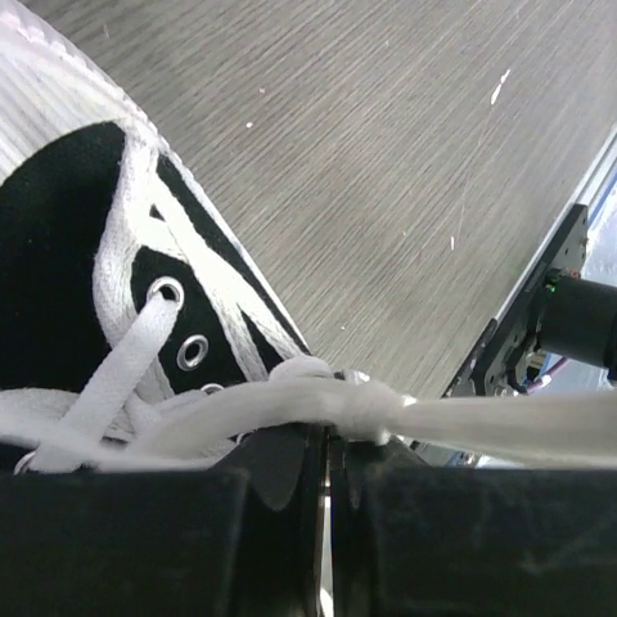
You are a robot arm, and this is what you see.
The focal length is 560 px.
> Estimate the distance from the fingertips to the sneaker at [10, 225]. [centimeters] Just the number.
8.4
